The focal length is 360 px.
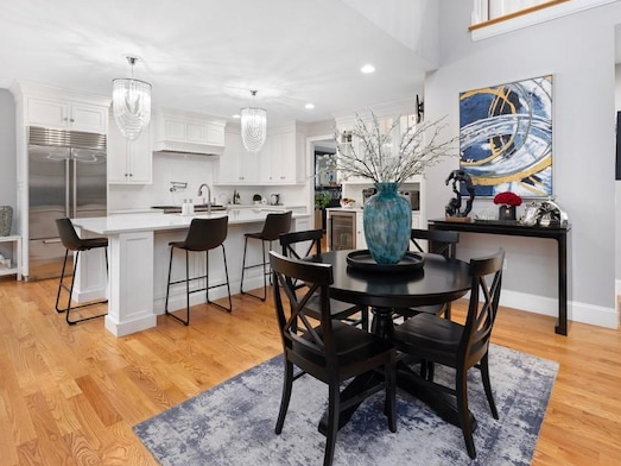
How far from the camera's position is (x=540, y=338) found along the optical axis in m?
2.77

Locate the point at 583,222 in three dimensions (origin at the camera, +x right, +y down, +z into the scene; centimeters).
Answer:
(237, -9, 304)

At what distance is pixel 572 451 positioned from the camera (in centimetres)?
157

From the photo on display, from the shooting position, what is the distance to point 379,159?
1991mm

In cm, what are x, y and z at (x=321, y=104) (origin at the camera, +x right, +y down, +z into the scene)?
(17, -199, 552)

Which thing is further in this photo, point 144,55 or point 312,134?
point 312,134

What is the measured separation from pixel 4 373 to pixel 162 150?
419 centimetres

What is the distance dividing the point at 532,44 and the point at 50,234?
19.6 feet

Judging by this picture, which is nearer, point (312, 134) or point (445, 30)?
point (445, 30)

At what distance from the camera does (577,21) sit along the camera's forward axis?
2961 millimetres

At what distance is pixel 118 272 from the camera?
292cm

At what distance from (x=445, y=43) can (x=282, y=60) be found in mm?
1743

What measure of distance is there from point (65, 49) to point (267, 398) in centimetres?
359

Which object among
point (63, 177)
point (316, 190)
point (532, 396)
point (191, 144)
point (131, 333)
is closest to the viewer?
point (532, 396)

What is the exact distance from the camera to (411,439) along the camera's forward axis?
1.66 meters

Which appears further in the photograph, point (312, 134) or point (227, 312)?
point (312, 134)

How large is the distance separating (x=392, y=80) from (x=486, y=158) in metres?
1.60

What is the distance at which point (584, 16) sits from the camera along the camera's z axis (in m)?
2.93

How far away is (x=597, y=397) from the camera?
195 cm

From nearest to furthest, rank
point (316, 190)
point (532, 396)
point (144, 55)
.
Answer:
1. point (532, 396)
2. point (144, 55)
3. point (316, 190)

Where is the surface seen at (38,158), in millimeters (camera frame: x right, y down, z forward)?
(-3417, -939, 4682)

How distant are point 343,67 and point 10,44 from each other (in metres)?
3.14

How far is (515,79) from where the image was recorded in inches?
130
